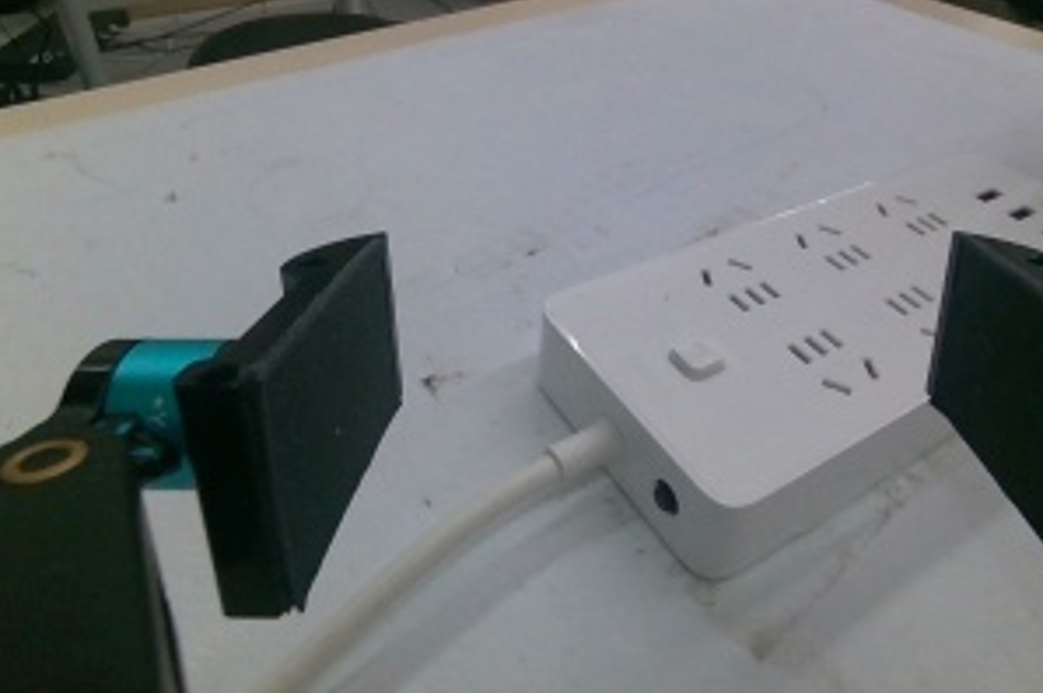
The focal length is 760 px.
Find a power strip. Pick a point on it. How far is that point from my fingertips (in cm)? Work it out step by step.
Where the fingertips would meet: at (663, 323), depth ≈ 11.4 cm
Power strip: at (743, 351), depth ≈ 21.1 cm
Forward = object depth - fingertip depth = 21.1 - 11.4 = 9.7 cm
Right of the fingertips ≈ 3.0 cm
Down from the fingertips ≈ 1.4 cm
Straight-line distance = √(forward² + right² + down²) = √(9.7² + 3.0² + 1.4²) = 10.2 cm
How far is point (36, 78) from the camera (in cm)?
173.8
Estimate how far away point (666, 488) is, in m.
0.185
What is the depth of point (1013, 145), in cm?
40.0
